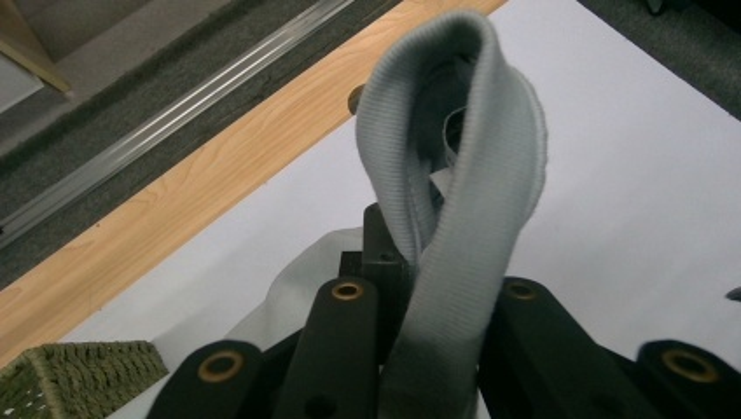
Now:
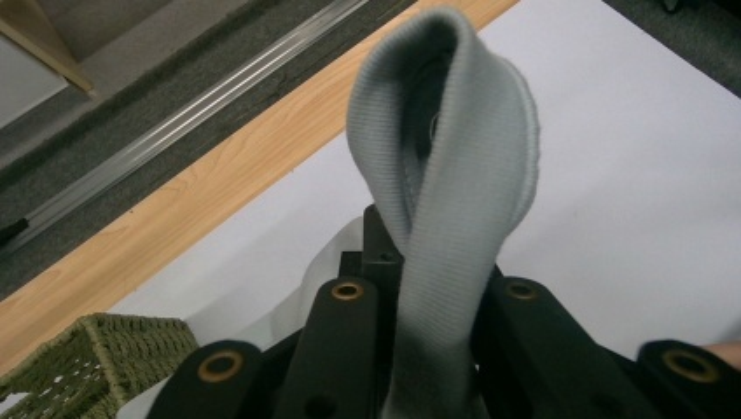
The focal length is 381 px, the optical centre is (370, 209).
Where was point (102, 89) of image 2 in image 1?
[80, 90]
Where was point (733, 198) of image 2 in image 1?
[715, 210]
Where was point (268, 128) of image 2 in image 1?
[242, 137]
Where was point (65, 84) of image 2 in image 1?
[40, 85]
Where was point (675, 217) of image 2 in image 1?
[657, 230]
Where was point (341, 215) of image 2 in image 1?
[313, 230]
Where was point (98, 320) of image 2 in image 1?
[47, 352]
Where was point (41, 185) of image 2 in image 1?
[16, 190]
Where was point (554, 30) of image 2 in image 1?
[536, 36]
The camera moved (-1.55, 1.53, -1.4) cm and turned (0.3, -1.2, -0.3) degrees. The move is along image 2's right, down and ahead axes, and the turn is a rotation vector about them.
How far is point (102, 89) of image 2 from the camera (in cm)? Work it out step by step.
Match in image 1: (80, 90)
Lens distortion: small
Without the rotation = (80, 90) rotated by (-0.3, 1.2, 0.3) degrees = (93, 93)
Shift in x = 93 - 102 = -9 px, too small to triangulate
Depth ≈ 122.6 cm
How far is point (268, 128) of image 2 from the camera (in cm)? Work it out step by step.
Match in image 1: (242, 137)
Lens distortion: small
Without the rotation = (242, 137) rotated by (-0.3, 1.2, 0.3) degrees = (251, 139)
Shift in x = 251 - 268 = -17 px
Pixels from centre = 251 - 370 = -119 px
Depth = (focal length * move right - pixels from centre * move ahead) / shift = (381 * (-1.55) - (-119) * (-1.4)) / (-17) = (-590.55 - 166.6) / (-17) = -757.15 / (-17) = 44.5 cm
